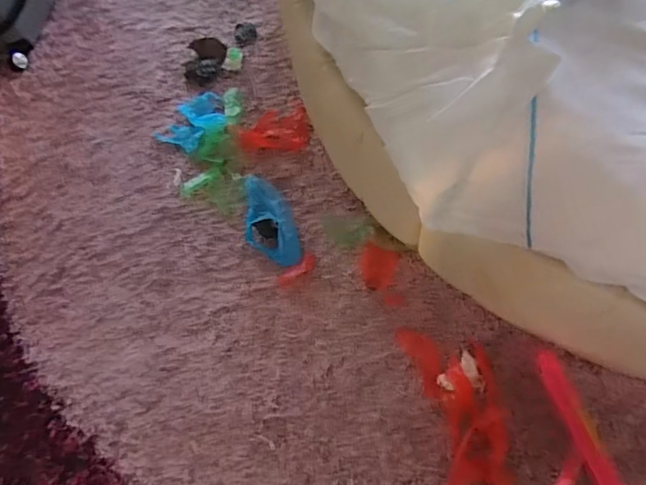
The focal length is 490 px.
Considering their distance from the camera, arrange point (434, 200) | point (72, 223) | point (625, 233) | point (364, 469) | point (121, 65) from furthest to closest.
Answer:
point (121, 65), point (72, 223), point (364, 469), point (434, 200), point (625, 233)

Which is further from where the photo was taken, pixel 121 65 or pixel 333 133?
pixel 121 65

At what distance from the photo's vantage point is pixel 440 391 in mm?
1101

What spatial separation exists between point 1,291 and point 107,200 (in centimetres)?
36.0

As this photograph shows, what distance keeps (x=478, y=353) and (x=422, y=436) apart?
22.1cm

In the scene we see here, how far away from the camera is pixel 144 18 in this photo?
154.0cm

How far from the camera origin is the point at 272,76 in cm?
141.5

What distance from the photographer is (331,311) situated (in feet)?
3.856

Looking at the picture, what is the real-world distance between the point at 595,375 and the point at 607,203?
53.0cm

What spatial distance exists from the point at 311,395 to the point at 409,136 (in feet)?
2.119

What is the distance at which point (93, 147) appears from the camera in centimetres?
140.2

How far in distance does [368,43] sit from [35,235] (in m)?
1.048

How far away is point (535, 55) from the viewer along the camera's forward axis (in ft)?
2.273

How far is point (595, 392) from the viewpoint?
1.044 metres

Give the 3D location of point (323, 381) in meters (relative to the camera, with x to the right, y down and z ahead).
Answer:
(0.002, 0.324, 1.134)

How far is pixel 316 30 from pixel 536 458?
0.999 meters

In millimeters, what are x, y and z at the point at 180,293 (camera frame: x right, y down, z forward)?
(-363, 130, 1231)

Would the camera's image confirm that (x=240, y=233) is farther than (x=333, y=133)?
Yes

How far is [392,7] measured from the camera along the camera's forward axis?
0.780 metres

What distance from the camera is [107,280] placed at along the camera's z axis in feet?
4.105

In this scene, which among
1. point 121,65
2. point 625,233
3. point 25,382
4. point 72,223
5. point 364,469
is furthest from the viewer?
point 121,65

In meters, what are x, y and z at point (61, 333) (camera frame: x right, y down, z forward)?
(-0.667, 0.231, 1.230)

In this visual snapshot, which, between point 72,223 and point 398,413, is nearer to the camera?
point 398,413
